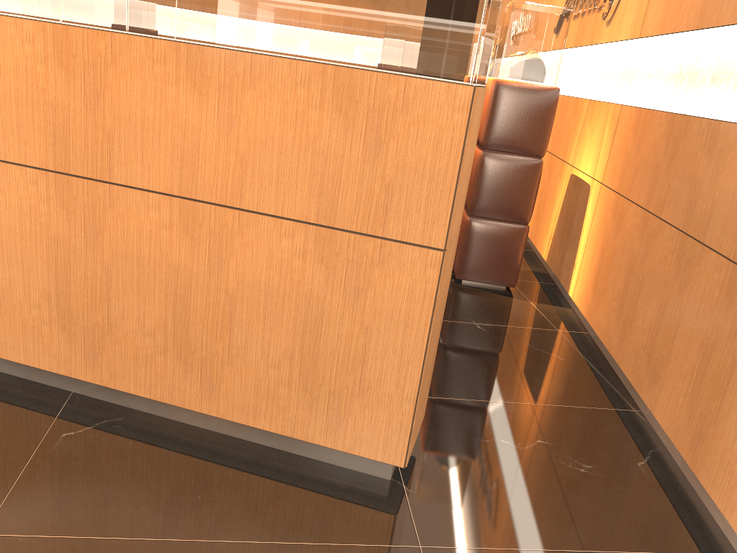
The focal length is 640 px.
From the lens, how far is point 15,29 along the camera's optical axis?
2.22 m

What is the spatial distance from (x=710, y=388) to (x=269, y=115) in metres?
1.99

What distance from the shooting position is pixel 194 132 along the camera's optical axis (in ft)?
7.09

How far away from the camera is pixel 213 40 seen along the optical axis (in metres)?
2.06

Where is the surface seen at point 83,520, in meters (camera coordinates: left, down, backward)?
(0.89, 0.76, -2.00)

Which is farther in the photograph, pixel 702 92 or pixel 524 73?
pixel 524 73

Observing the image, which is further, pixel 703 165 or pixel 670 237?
pixel 670 237

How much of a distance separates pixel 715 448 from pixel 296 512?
160 cm

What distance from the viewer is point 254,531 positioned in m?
2.06

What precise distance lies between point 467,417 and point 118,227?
5.62 ft

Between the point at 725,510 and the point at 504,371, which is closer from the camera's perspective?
the point at 725,510

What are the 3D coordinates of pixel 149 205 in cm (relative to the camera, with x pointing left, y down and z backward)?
(78, -25, -228)

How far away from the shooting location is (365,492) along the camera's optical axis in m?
2.32

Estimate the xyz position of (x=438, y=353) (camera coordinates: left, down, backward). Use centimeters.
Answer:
(-39, 43, -356)

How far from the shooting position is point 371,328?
220 centimetres

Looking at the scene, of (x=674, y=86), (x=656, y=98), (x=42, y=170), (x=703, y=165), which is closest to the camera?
(x=42, y=170)

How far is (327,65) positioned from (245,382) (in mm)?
1174

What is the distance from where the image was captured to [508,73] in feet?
14.3

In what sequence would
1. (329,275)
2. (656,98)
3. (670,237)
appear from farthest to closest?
(656,98) → (670,237) → (329,275)

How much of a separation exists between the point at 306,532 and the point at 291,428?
415 millimetres

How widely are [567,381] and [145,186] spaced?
2.39 m

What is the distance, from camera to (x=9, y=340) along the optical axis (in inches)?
103

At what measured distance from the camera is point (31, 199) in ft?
7.87
